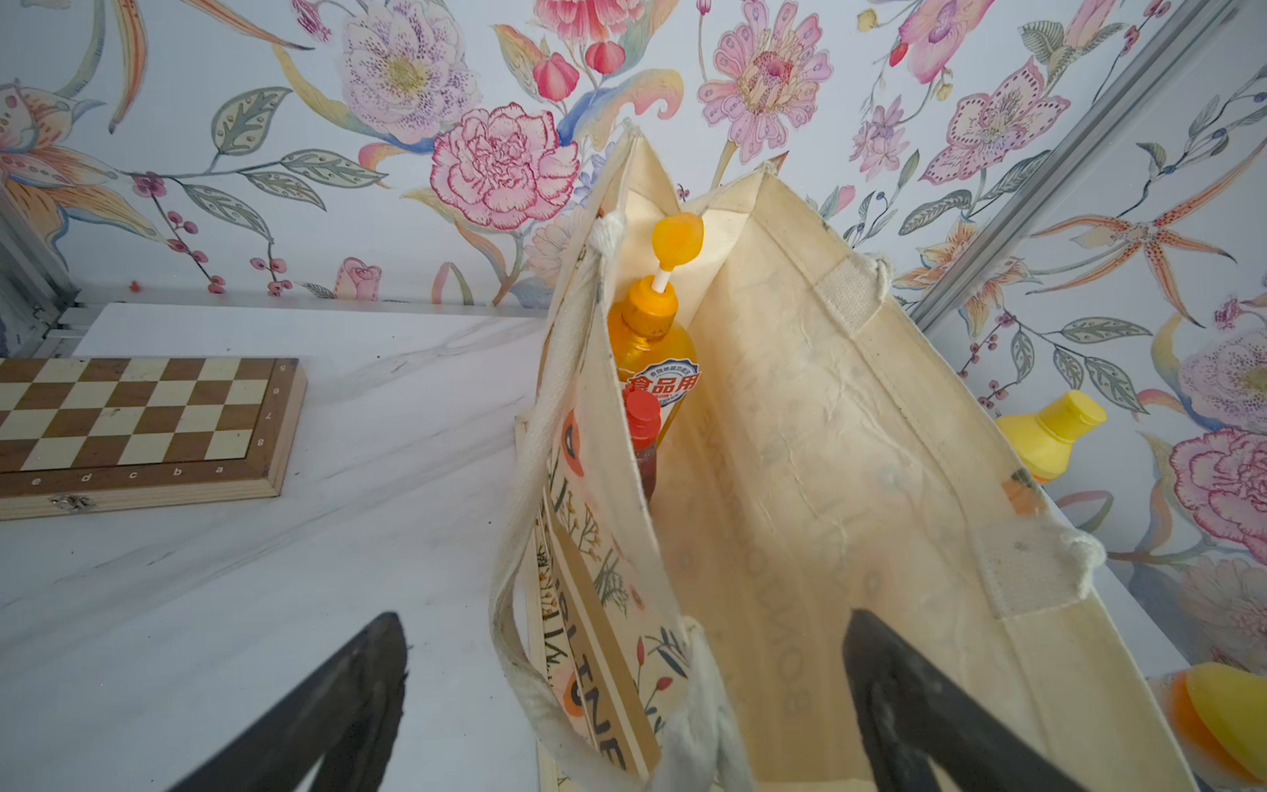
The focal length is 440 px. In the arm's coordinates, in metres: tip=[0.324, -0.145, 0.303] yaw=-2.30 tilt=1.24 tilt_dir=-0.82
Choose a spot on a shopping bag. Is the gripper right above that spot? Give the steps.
Shopping bag: pixel (846, 490)
Where the gripper would land: (516, 772)
Gap right in the image: about 0.151 m
Gap up in the image: about 0.106 m
Image right, in the arm's axes = (cos(yaw), sin(yaw)) = (cos(-2.30), sin(-2.30)) = (-0.666, -0.746)
Image up, in the arm's axes = (-sin(yaw), cos(yaw)) = (0.746, -0.666)
Move = gap right * image right + gap up * image up = 0.151 * (-0.666, -0.746) + 0.106 * (0.746, -0.666) = (-0.021, -0.183) m
Target = tip + move = (0.324, -0.145) + (-0.021, -0.183) = (0.303, -0.328) m
Length of the move = sqrt((-0.021)^2 + (-0.183)^2) = 0.184 m
Lined up (within 0.02 m)? 0.184 >= 0.02, so no
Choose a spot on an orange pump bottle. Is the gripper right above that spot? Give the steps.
Orange pump bottle: pixel (653, 348)
Where the gripper would land: (516, 772)
Gap right in the image: about 0.039 m
Gap up in the image: about 0.185 m
Image right, in the arm's axes = (cos(yaw), sin(yaw)) = (cos(-2.30), sin(-2.30)) = (-0.666, -0.746)
Image up, in the arm's axes = (-sin(yaw), cos(yaw)) = (0.746, -0.666)
Move = gap right * image right + gap up * image up = 0.039 * (-0.666, -0.746) + 0.185 * (0.746, -0.666) = (0.112, -0.152) m
Target = tip + move = (0.324, -0.145) + (0.112, -0.152) = (0.436, -0.297) m
Length of the move = sqrt(0.112^2 + (-0.152)^2) = 0.189 m
Lined up (within 0.02 m)? 0.189 >= 0.02, so no
